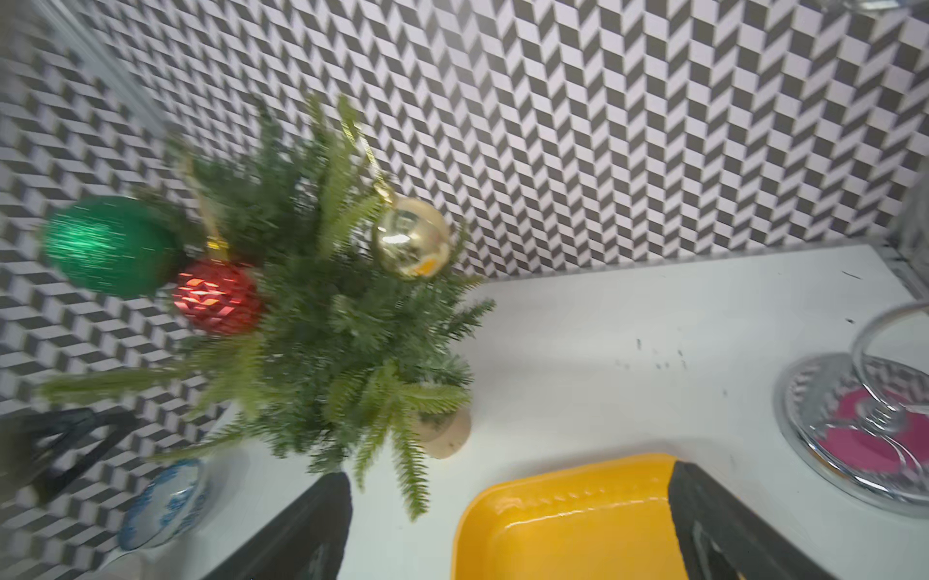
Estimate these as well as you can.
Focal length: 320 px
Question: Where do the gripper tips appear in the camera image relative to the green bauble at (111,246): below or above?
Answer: below

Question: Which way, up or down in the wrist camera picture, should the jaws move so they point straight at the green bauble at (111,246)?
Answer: up

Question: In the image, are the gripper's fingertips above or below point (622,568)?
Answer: above

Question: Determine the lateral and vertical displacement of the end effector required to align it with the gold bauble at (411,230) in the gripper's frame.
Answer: left 0.051 m; up 0.027 m

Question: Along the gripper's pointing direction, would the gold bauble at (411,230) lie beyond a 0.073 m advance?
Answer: yes

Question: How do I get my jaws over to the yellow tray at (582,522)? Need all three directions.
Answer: right 0.103 m; down 0.258 m; forward 0.145 m

